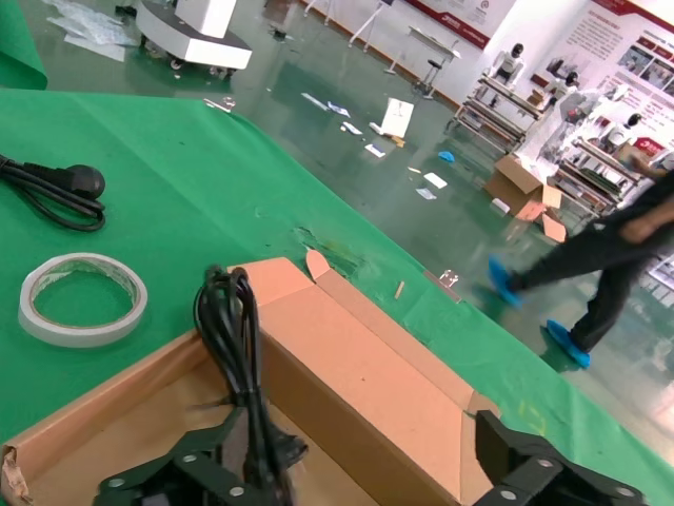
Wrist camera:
pixel (271, 45) to the box floor near (126, 423) dist ... 15 ft
depth of the box floor near (126, 423) ... 1 ft
less depth (pixel (509, 32) vs pixel (155, 272)) ... Pixel (155, 272)
pixel (184, 42) range from camera ... 8 ft
camera-nearest of pixel (613, 178) and pixel (553, 309) ... Pixel (553, 309)
closest to lens, pixel (405, 16) or pixel (271, 45) ... Pixel (271, 45)
true distance pixel (405, 16) to pixel (155, 272) ... 23 ft
pixel (553, 309) to pixel (509, 32) straight line ... 16 ft
